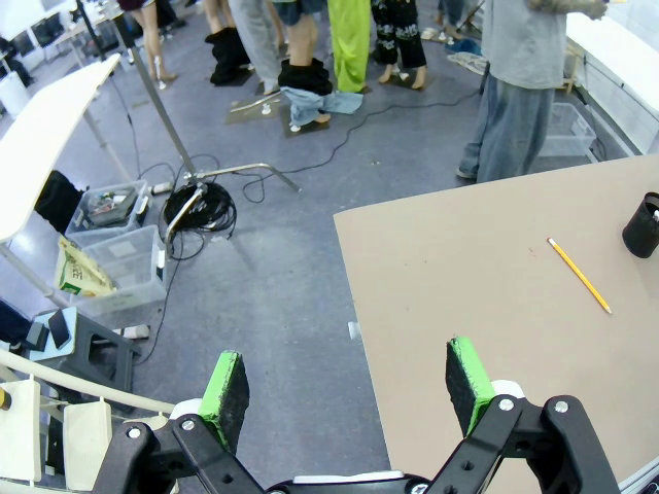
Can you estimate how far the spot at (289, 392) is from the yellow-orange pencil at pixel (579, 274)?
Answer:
112.6 cm
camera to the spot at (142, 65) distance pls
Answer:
126.4 cm
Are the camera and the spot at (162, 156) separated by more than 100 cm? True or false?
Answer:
true
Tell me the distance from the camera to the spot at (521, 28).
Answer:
87.1 cm
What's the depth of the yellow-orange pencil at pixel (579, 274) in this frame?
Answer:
53.3 cm
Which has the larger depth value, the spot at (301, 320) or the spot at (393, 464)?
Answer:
the spot at (301, 320)
